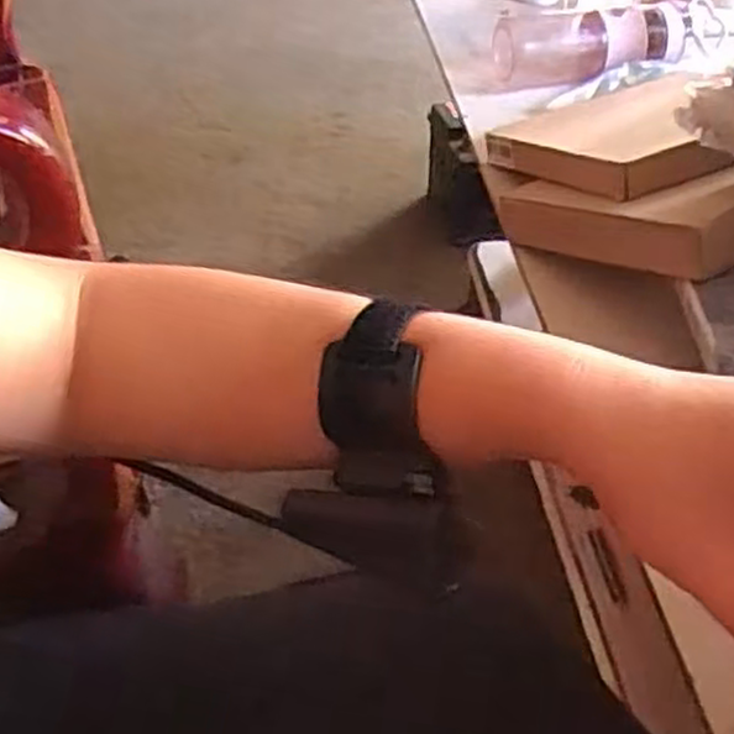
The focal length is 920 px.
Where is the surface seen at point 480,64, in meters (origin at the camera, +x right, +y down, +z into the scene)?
(0.138, -0.369, 1.097)

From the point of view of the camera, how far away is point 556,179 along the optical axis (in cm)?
79.8

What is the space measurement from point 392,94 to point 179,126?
469 mm

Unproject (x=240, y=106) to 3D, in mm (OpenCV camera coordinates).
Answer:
(-264, -551, 1928)

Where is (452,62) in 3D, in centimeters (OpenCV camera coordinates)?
(10.8, -38.2, 112.8)

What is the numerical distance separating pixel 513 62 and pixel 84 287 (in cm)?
77.6

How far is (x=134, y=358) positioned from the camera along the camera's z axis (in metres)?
0.36

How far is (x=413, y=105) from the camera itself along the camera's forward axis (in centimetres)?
191.6

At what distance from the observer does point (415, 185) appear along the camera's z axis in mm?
1680

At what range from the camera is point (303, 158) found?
1831 mm

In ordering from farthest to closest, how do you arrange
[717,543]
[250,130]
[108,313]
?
1. [250,130]
2. [108,313]
3. [717,543]

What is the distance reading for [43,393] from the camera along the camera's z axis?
1.164 ft

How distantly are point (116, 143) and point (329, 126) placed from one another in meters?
0.46

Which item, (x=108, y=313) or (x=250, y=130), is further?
(x=250, y=130)

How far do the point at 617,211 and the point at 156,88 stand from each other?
153.7 centimetres

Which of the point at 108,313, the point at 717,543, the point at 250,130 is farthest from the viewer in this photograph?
the point at 250,130

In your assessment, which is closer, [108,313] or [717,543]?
[717,543]

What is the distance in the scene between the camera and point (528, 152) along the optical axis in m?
0.83

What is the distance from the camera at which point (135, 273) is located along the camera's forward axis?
373mm

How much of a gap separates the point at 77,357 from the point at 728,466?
0.24 m

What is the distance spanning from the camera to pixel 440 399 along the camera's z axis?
0.30 m

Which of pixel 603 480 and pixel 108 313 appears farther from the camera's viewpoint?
pixel 108 313

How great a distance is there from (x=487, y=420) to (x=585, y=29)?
0.83 metres
